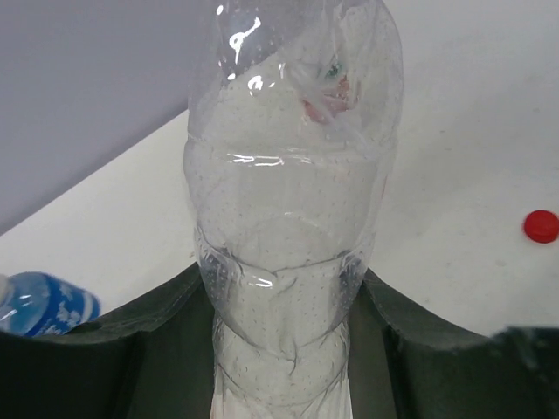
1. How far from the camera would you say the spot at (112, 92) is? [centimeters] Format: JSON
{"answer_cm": 59.1}
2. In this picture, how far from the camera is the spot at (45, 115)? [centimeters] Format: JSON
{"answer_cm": 56.2}
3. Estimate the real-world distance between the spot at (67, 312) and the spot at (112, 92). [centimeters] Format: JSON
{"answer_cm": 39.5}
